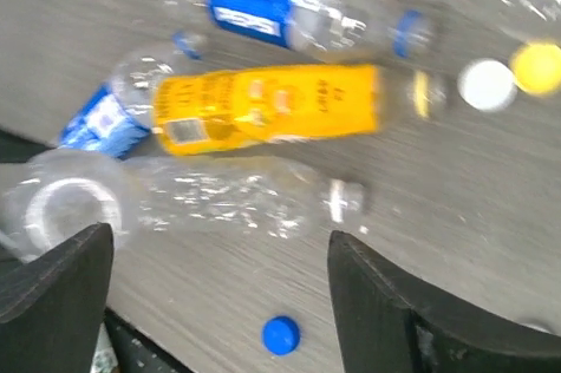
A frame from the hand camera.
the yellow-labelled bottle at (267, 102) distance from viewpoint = 36 cm
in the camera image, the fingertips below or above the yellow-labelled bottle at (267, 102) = below
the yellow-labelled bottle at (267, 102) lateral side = right
